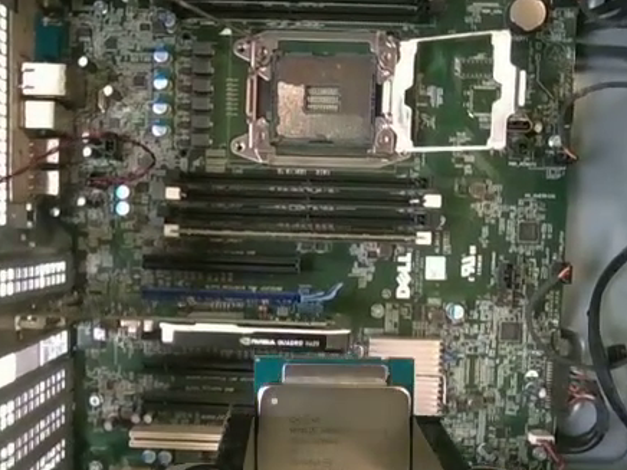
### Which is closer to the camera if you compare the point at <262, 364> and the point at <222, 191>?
The point at <262, 364> is in front.

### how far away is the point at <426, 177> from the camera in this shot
The camera is 327 millimeters from the point at <426, 177>.

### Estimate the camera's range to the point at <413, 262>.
The depth is 333 millimeters.

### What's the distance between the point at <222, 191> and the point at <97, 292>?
Straight line: 95 millimeters.

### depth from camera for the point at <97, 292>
Depth: 328 millimeters.

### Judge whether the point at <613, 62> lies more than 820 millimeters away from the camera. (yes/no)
no

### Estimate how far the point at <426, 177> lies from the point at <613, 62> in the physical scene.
Best guess: 139 millimeters.

